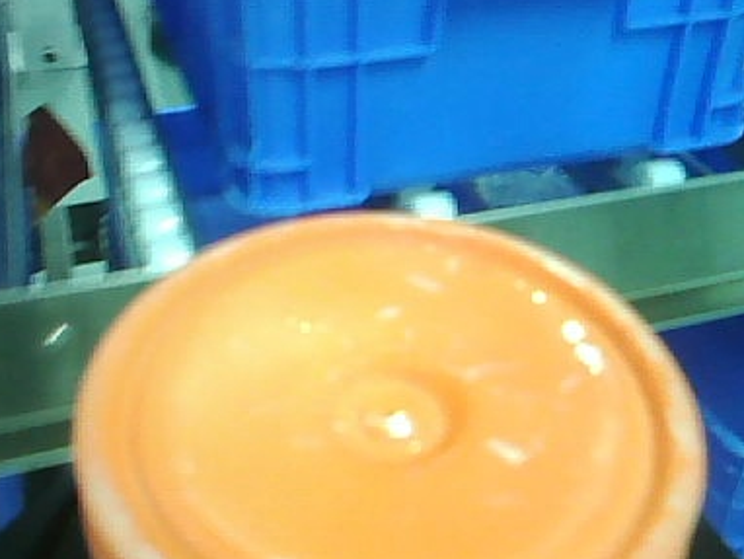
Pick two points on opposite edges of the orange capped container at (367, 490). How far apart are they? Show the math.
True size ≈ 5.1 cm
Edges: (78, 490), (702, 490)
Size in pixels = 702 - 78 = 624 px
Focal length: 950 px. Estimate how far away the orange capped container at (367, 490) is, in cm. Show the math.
Distance from the camera = focal length * true size / size in pixels = 950 * 5.1 / 624 = 7.8 cm
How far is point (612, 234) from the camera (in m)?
0.525
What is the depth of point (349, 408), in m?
0.084
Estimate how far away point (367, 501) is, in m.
0.077
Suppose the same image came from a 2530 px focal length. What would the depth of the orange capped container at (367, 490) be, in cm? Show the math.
Distance from the camera = focal length * true size / size in pixels = 2530 * 5.1 / 624 = 20.7 cm
